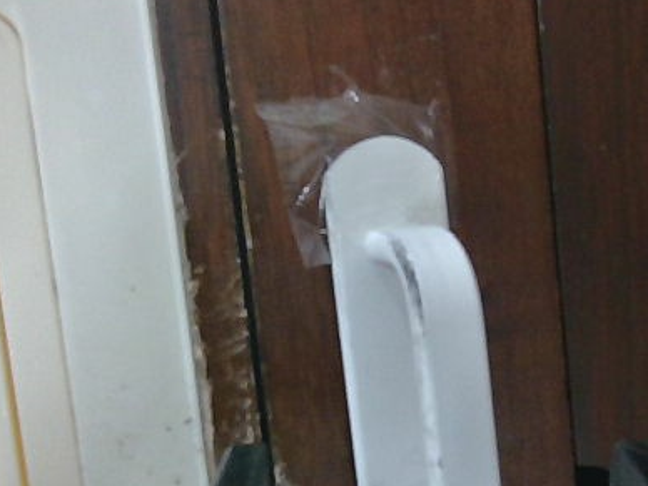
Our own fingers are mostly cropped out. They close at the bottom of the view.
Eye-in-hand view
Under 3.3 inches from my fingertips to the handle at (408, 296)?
Yes.

